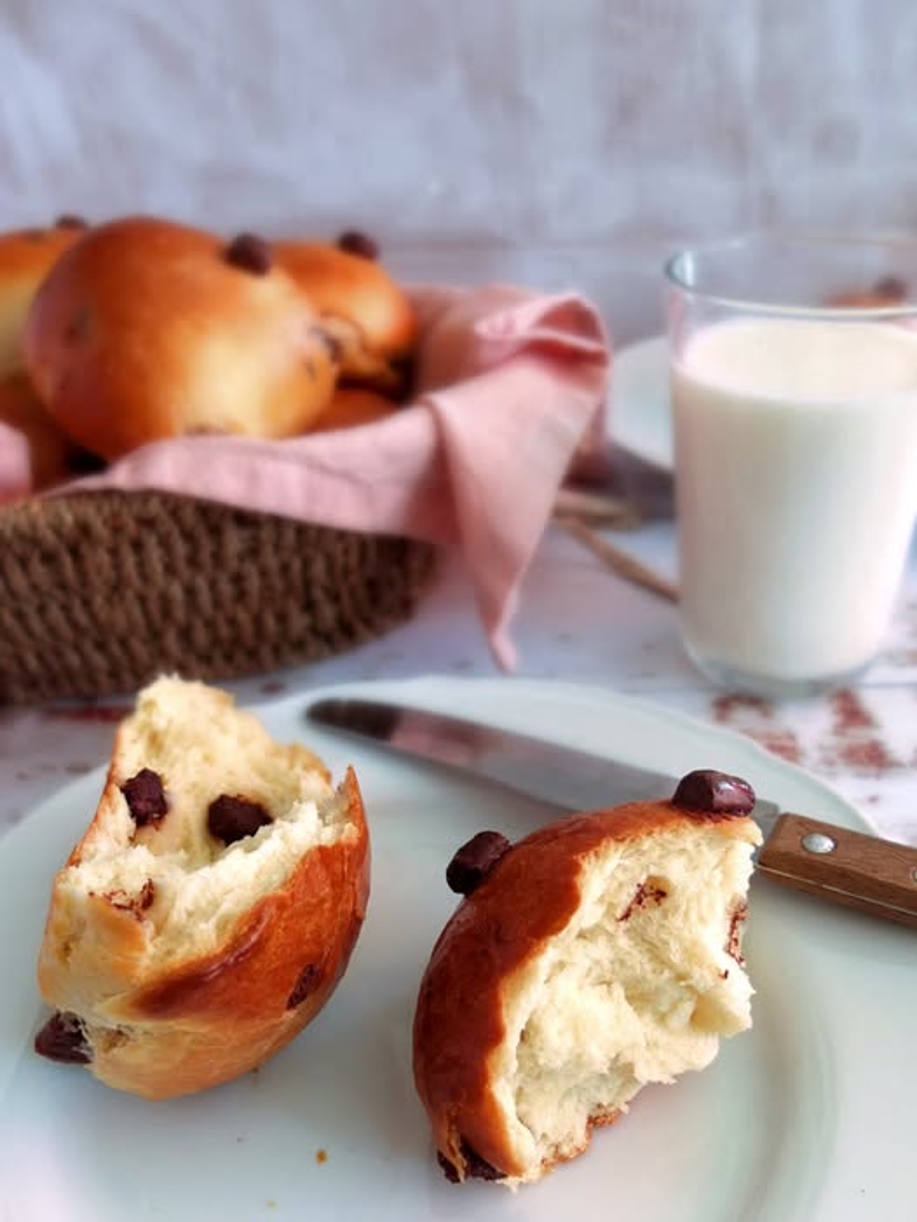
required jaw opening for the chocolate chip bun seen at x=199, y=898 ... 6 centimeters
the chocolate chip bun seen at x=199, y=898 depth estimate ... 35 centimeters
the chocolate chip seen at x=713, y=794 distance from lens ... 36 centimeters
